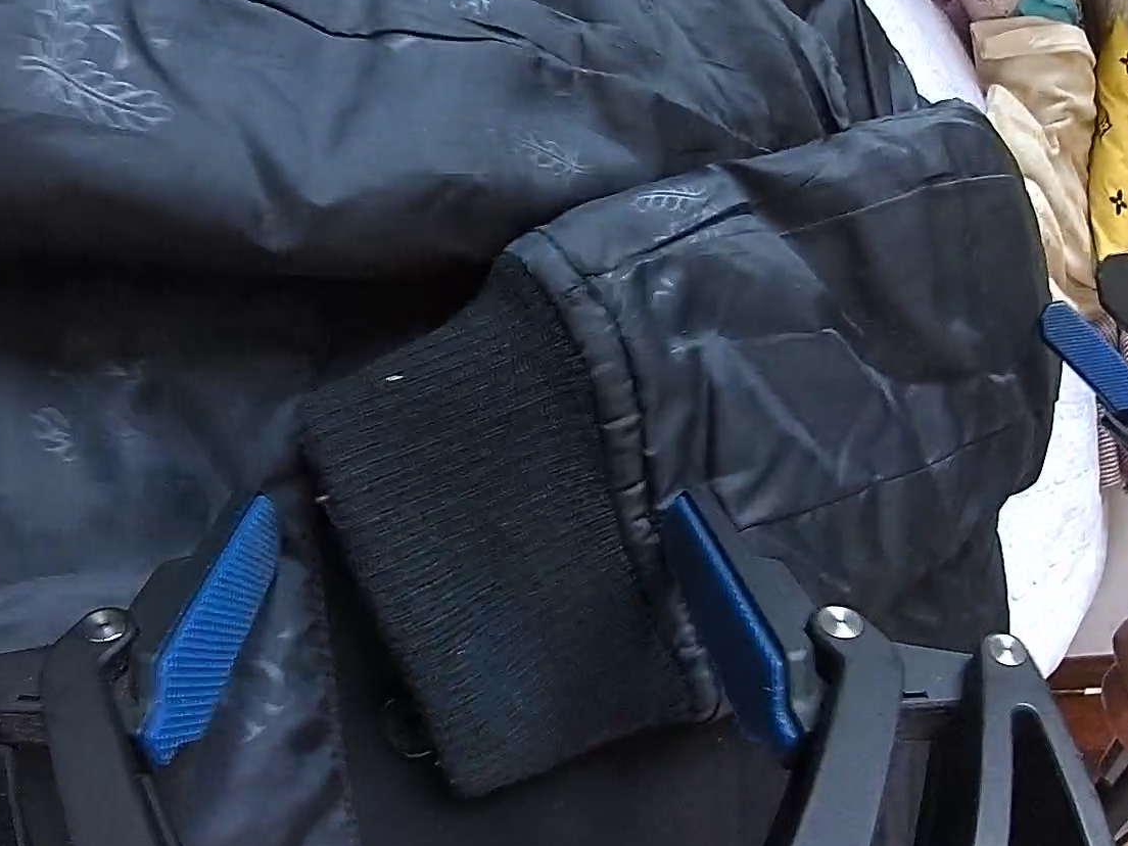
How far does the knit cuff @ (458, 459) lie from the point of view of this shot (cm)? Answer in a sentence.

The knit cuff @ (458, 459) has a depth from the camera of 11.6 cm.

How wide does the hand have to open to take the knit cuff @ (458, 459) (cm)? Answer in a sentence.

Edge to edge, the knit cuff @ (458, 459) spans 5.1 cm.

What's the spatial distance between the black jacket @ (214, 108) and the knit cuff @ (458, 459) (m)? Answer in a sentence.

The Euclidean distance from the black jacket @ (214, 108) to the knit cuff @ (458, 459) measures 0.078 m.

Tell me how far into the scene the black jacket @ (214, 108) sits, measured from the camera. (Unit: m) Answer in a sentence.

The black jacket @ (214, 108) has a depth from the camera of 0.100 m.

